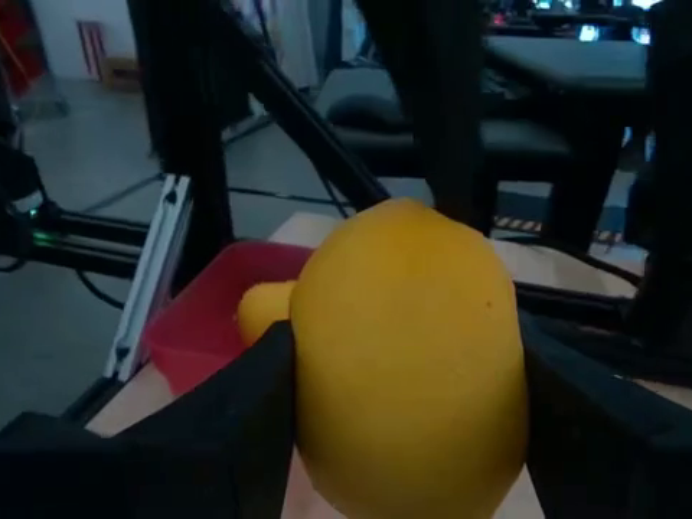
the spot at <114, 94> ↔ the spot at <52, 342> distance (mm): 3131
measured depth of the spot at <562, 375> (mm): 77
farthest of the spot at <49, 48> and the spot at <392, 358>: spot at <49, 48>
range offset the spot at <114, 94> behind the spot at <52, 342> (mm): 2472
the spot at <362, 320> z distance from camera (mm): 77
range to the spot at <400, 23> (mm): 107
